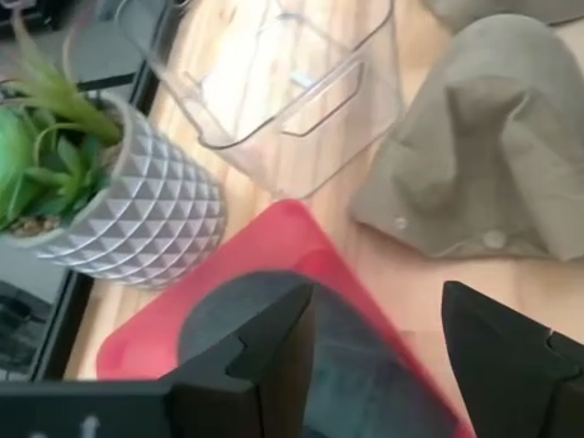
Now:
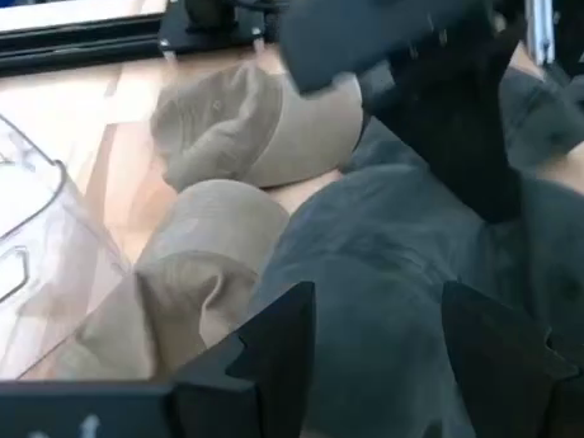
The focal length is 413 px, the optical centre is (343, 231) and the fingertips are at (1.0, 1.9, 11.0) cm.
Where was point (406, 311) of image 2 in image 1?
out of view
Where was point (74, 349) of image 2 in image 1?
[393, 145]
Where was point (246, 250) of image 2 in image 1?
[541, 79]
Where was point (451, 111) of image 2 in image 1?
out of view
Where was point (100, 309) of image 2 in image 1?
[414, 116]
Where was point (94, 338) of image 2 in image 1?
[407, 138]
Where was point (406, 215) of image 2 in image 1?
out of view
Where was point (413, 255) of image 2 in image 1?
out of view
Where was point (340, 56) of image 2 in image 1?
out of view
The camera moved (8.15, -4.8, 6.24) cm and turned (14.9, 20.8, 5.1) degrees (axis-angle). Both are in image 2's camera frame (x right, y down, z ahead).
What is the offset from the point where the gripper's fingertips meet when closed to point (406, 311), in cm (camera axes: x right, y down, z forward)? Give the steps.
Same point in image 1: out of view, so can't triangulate
Estimated depth: about 14.6 cm
Right of the camera = (x - centre x) * depth / focal length = (406 - 343) * 14.6 / 413 = 2.2 cm
Down from the camera = (y - centre y) * depth / focal length = (311 - 231) * 14.6 / 413 = 2.8 cm
From the fingertips = (right, down, depth) - fingertips = (2.2, 2.8, 14.6) - (1.0, 1.9, 11.0) = (1.2, 0.9, 3.6) cm
Between the fingers? no
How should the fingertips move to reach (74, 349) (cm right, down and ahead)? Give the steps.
Same point in image 1: (393, 145)
Lens distortion: small
Without the rotation = (393, 145) rotated by (-14.9, -20.8, -5.1) degrees = (238, 257)
Parallax in x = 238 - 74 = 164 px
Pixels from centre = 238 - 343 = -105 px
Depth = (focal length * move right - pixels from centre * move ahead) / parallax = (413 * 8.15 - (-105) * 6.24) / 164 = (3365.95 - (-655.2)) / 164 = 4021.15 / 164 = 24.5 cm
Right of the camera: about -16.2 cm
Down from the camera: about 7.1 cm
From the fingertips = (right, down, depth) - fingertips = (-16.2, 7.1, 24.5) - (1.0, 1.9, 11.0) = (-17.2, 5.2, 13.5) cm
Between the fingers? no
